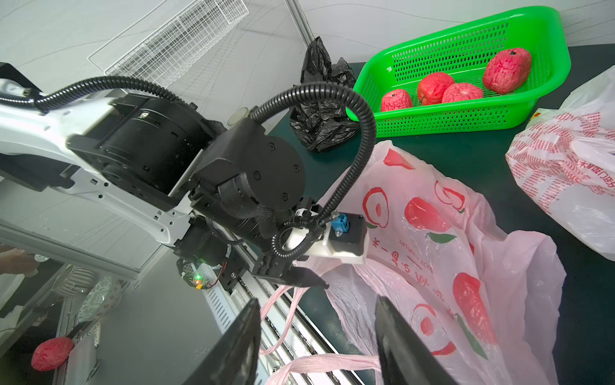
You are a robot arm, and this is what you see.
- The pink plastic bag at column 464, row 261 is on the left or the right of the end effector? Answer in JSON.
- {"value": "right"}
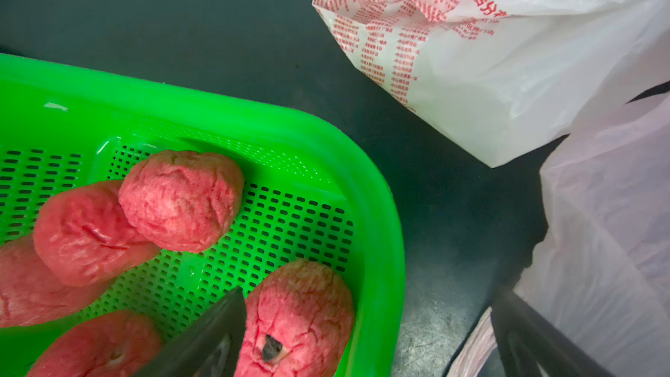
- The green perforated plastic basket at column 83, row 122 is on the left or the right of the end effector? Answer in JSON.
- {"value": "left"}
